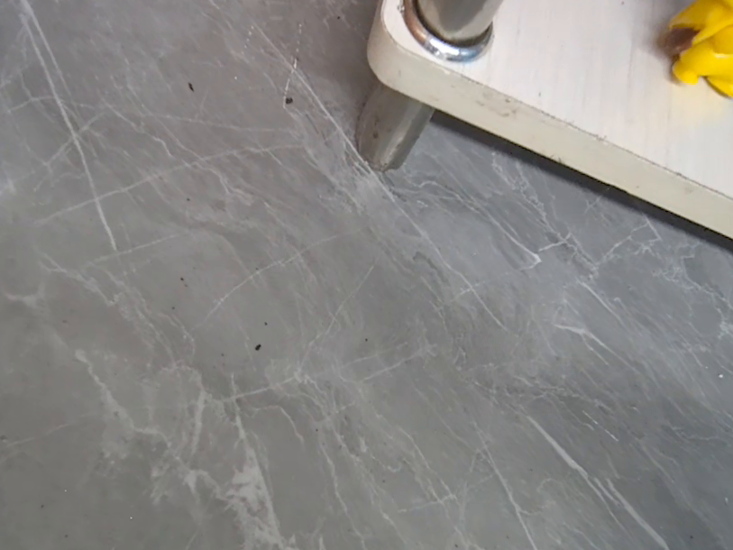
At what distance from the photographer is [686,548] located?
23.5 centimetres

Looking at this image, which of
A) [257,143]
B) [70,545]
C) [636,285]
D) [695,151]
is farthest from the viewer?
[636,285]

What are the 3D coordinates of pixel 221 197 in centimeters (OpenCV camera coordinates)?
(-5.5, -2.5, 23.2)

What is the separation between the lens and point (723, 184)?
21.8 cm

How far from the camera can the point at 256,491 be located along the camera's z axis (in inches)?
7.66

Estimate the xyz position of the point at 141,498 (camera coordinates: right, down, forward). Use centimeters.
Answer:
(-7.2, 6.6, 18.4)

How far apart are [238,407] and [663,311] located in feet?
0.638

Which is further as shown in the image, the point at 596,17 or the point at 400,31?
the point at 596,17

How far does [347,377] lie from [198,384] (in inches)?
2.07

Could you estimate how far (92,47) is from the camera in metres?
0.239

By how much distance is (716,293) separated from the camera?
291 mm

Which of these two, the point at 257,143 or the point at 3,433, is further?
the point at 257,143

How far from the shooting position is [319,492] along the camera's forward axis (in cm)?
20.1

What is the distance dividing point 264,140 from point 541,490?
0.166m

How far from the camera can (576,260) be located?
27.2cm

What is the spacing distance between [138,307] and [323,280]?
0.066 m

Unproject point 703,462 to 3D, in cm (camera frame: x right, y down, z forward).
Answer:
(14.4, 7.6, 25.3)

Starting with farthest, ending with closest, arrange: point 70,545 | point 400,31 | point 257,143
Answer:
1. point 257,143
2. point 400,31
3. point 70,545

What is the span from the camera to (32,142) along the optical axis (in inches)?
8.57

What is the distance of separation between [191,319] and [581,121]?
0.475 feet

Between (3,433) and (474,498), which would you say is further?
(474,498)

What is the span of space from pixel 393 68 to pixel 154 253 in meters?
0.100

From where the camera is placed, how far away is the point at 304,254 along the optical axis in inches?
9.17
